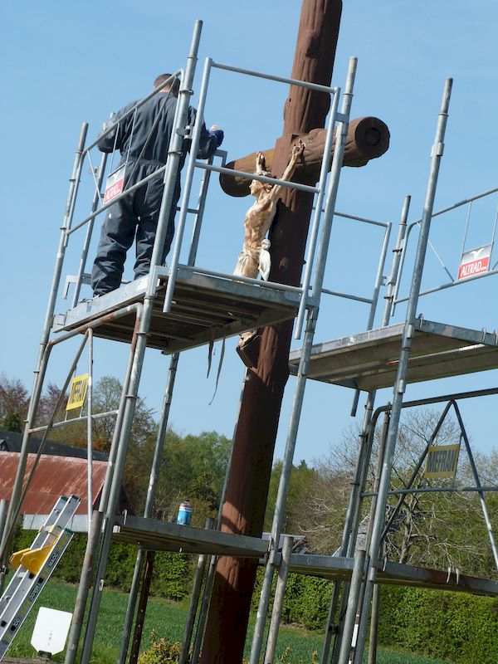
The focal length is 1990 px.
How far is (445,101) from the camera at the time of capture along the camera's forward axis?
1471cm

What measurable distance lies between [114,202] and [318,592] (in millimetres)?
47264

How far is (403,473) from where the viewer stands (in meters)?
74.0

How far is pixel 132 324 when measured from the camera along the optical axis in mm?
15548

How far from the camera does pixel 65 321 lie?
15801 mm

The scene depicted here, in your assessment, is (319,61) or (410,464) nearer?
(319,61)

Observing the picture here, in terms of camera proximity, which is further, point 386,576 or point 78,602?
point 386,576

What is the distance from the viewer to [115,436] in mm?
12130

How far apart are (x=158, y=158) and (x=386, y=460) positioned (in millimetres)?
2895

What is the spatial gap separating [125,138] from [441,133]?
253 cm

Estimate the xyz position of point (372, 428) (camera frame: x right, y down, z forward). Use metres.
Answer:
(1.16, 0.91, 18.75)

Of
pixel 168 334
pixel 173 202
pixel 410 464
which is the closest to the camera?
pixel 173 202

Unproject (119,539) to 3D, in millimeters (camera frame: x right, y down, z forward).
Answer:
(-1065, 1704, 16307)

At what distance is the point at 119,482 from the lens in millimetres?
11944

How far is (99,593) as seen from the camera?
12.0 m

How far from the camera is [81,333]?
15682mm

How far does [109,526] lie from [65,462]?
58.3m

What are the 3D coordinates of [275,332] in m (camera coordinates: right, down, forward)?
(0.23, 0.00, 17.01)

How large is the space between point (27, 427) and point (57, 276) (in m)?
1.28

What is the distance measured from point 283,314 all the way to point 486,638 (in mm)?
42935

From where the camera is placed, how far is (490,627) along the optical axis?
55.2 meters

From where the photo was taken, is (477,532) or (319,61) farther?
(477,532)

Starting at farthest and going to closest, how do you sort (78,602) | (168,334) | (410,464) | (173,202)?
(410,464)
(168,334)
(173,202)
(78,602)
